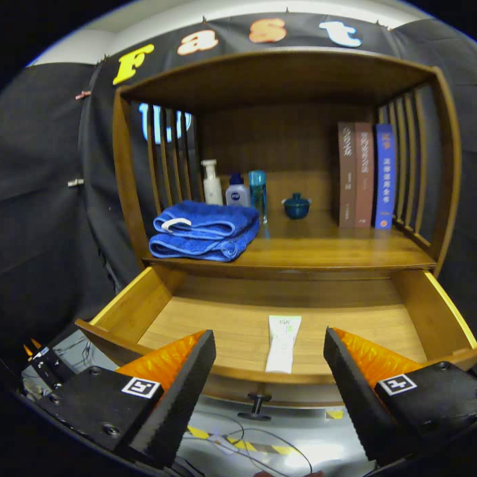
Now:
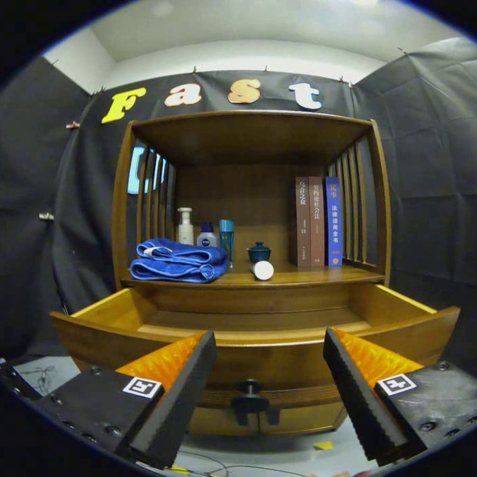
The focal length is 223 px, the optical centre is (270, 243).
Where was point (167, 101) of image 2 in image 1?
[180, 50]
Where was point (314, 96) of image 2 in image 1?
[351, 35]
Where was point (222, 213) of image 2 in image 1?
[254, 159]
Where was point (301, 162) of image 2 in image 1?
[345, 101]
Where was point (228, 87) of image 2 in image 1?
[248, 28]
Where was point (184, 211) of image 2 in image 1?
[208, 164]
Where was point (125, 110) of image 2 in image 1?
[135, 67]
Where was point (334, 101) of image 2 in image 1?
[375, 40]
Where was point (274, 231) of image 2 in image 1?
[315, 177]
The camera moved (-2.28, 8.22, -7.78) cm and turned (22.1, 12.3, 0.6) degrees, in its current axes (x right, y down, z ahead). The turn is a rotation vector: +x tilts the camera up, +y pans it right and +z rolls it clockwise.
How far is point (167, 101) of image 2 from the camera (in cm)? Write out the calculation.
In image 1: (180, 50)
Lens distortion: too large to triangulate
Depth by eye ≈ 94.8 cm
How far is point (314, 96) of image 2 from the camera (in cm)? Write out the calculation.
In image 1: (351, 35)
Lens distortion: too large to triangulate
Depth by eye ≈ 108.0 cm
